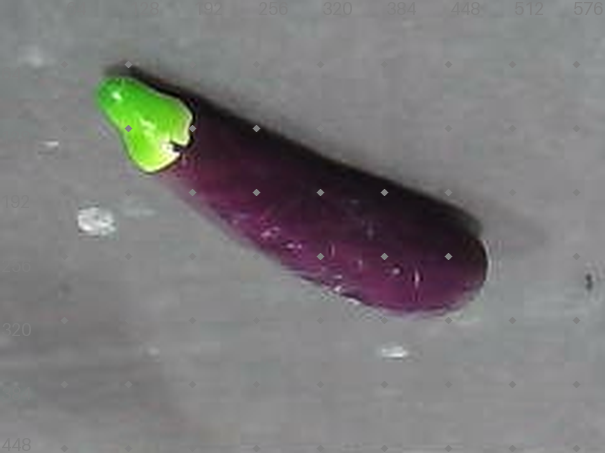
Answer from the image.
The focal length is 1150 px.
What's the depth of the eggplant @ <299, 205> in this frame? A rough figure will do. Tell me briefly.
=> Along the camera's viewing axis, the eggplant @ <299, 205> is 40 centimetres out.
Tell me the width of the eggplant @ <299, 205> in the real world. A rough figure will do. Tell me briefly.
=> The physical width of the eggplant @ <299, 205> comes out to 4 centimetres.
